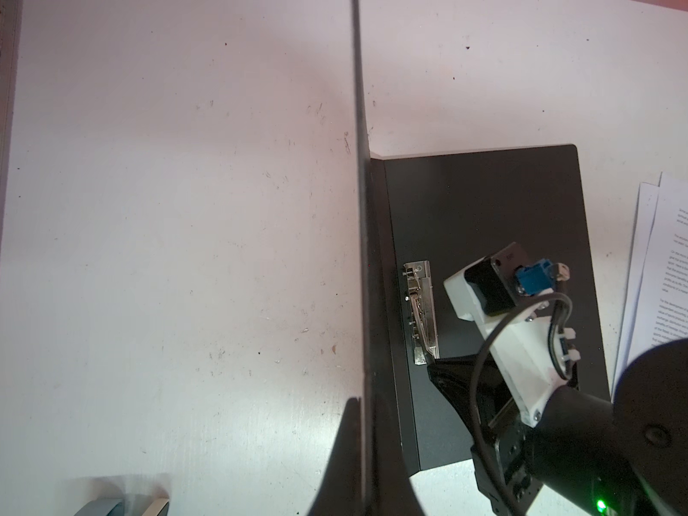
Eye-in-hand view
1. Depth reading at pixel 405,210?
Approx. 30.3 cm
2. What distance separates pixel 496,308 from the camera?
Approx. 16.5 cm
3. How far apart, point to point, are pixel 179,310 and pixel 593,245?
Approx. 45.5 cm
4. Depth of pixel 179,310 minus depth of pixel 479,297?
Approx. 11.0 cm
5. what is distance of pixel 296,244 to the camera
Approx. 29.4 cm
6. Estimate the real-world distance between pixel 296,244 and pixel 496,308.
Approx. 19.2 cm
7. Which lies at a shorter distance from the camera: pixel 593,245 or pixel 155,446?
Pixel 155,446
